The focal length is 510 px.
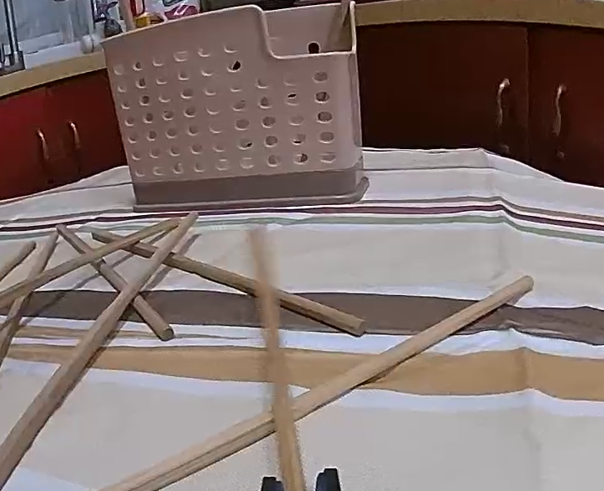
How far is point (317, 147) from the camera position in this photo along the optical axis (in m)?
0.350

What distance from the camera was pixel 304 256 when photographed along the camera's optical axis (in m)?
0.273

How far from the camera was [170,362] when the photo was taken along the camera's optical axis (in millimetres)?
191

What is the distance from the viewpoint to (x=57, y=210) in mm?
467

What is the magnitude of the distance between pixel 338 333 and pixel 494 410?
0.072 m

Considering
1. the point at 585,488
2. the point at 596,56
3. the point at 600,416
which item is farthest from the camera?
the point at 596,56

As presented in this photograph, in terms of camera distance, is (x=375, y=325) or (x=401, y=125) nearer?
(x=375, y=325)

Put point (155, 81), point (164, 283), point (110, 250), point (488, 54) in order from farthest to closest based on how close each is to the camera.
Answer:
point (488, 54), point (155, 81), point (110, 250), point (164, 283)

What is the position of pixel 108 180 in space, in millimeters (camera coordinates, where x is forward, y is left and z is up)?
(610, 239, 90)

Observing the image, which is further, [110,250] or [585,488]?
[110,250]

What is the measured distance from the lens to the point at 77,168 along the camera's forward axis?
92.6 cm

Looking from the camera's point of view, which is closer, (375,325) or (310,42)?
(375,325)

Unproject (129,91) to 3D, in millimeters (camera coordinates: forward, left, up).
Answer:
(365, 128, 123)

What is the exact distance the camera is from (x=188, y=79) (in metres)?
0.347

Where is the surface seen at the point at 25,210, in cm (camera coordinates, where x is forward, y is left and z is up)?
(49.9, 29.6, 5.2)

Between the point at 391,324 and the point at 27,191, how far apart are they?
34.26 inches

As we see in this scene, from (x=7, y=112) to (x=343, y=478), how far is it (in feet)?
3.047

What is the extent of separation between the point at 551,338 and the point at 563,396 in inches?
1.35

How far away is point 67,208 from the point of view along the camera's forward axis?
0.462m

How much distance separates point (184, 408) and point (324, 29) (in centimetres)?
30.2

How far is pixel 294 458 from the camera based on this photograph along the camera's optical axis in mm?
133

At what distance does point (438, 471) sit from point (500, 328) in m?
0.078

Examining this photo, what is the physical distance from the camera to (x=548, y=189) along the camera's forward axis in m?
0.358
